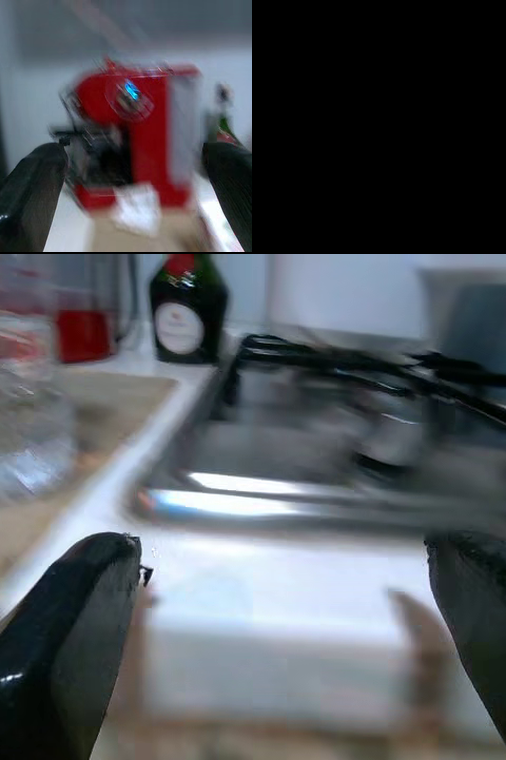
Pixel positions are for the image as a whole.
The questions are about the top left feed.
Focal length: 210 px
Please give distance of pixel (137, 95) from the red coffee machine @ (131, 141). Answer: About 3.2 inches apart.
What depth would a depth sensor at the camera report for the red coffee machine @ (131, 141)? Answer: Roughly 15.3 inches.
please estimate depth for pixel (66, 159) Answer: The camera is 3.8 inches from pixel (66, 159).
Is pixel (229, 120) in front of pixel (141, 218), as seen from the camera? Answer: no
